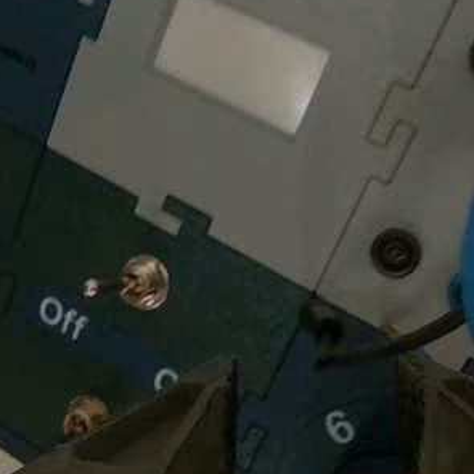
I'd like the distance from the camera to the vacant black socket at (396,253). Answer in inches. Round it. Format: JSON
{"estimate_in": 7}
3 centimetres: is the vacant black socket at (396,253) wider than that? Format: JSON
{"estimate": false}
